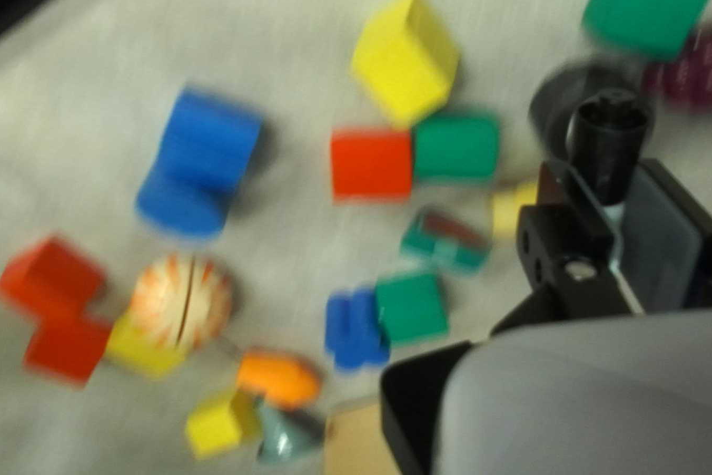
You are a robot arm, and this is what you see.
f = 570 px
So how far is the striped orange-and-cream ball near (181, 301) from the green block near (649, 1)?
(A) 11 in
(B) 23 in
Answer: A
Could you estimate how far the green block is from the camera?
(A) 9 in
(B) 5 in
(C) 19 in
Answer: A
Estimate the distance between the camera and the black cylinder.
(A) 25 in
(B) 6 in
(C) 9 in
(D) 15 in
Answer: B
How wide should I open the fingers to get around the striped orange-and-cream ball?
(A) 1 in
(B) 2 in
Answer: B
